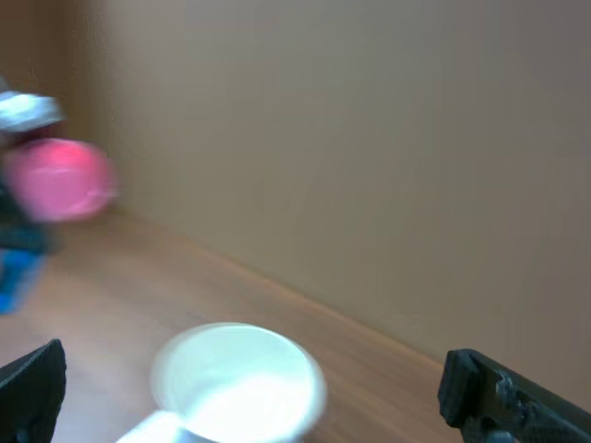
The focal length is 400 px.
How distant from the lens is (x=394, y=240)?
2.132 feet

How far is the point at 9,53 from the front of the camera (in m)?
0.766

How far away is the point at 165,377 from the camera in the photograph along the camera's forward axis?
399 millimetres

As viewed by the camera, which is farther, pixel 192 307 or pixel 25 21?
pixel 25 21

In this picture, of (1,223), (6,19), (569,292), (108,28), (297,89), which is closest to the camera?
(1,223)

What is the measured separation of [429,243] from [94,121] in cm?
82.7

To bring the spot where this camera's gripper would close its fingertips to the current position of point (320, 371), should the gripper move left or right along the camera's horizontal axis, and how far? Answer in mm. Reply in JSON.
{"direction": "right", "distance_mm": 44}

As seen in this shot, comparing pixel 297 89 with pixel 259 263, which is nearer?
pixel 297 89

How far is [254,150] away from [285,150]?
7.2 centimetres

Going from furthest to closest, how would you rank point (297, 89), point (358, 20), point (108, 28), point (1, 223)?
point (108, 28), point (297, 89), point (358, 20), point (1, 223)

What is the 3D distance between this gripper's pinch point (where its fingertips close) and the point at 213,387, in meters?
0.419

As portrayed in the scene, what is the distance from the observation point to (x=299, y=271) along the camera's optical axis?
2.524 feet

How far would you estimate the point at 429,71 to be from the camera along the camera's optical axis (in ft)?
1.841

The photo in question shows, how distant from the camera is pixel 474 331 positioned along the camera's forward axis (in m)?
0.615

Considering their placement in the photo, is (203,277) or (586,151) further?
(203,277)

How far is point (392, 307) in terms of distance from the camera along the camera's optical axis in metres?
0.679

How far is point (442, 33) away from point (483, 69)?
0.071 metres

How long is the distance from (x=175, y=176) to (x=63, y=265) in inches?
12.08

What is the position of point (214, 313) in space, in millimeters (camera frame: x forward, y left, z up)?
(676, 139, -157)

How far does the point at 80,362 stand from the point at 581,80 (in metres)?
0.715

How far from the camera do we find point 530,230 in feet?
1.782

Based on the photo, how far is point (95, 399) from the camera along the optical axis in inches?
18.78

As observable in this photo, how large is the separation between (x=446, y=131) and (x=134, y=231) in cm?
69.4

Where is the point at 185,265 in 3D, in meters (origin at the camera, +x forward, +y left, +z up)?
(0.803, 0.227, -0.090)

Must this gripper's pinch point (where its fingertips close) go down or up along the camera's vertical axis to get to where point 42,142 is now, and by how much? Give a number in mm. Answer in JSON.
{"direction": "up", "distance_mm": 103}

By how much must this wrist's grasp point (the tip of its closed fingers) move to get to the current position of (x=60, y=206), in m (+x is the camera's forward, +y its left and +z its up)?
(0.235, 0.196, 0.048)

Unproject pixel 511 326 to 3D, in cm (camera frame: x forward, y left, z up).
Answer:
(58.4, -30.0, -14.7)
